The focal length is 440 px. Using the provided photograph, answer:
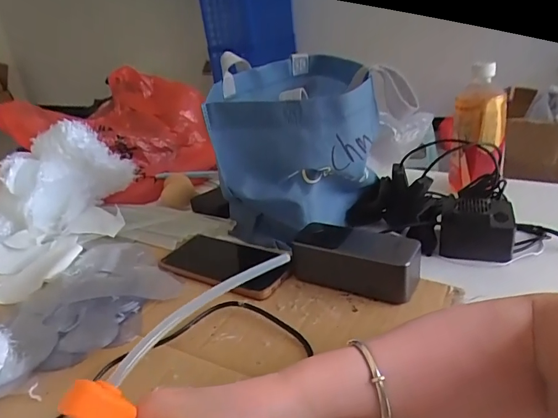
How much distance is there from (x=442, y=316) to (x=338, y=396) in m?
0.103

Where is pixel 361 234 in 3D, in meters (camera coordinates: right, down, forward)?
(0.090, 0.027, 0.473)

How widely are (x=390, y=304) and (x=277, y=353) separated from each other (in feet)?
0.415

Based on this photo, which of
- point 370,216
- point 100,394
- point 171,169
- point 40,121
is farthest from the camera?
point 171,169

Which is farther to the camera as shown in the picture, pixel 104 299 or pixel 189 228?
pixel 189 228

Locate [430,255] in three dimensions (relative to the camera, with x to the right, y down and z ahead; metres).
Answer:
(0.180, 0.055, 0.518)

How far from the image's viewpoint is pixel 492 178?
1.907 ft

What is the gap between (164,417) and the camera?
0.233m

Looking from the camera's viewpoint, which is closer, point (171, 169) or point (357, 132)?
point (357, 132)

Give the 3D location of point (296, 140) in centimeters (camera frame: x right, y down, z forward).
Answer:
(2.0, -7.7, 48.9)

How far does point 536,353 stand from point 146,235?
0.509 meters

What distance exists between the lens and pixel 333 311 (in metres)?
0.440

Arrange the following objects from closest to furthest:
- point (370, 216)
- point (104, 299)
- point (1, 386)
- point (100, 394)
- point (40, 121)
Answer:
point (100, 394)
point (1, 386)
point (104, 299)
point (370, 216)
point (40, 121)

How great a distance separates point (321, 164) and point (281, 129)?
6.2 cm

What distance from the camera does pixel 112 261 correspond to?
0.565 metres

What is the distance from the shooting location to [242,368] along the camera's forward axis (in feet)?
1.276

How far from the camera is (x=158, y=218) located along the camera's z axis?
0.662m

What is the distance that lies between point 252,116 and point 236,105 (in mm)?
21

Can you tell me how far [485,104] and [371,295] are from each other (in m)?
0.332

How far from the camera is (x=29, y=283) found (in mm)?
554

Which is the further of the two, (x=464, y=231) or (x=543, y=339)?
(x=464, y=231)

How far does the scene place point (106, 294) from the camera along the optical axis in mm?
485

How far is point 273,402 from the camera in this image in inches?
9.54
